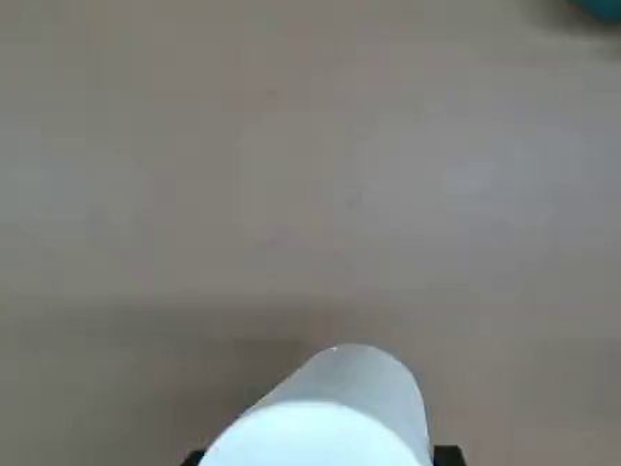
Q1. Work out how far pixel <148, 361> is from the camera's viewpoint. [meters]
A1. 0.42 meters

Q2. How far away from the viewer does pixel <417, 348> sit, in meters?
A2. 0.39 meters

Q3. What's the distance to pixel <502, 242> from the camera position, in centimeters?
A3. 38 centimeters

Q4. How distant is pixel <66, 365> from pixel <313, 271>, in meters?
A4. 0.20 meters

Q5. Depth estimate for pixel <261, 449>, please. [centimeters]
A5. 13 centimeters

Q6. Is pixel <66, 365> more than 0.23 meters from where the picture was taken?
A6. Yes

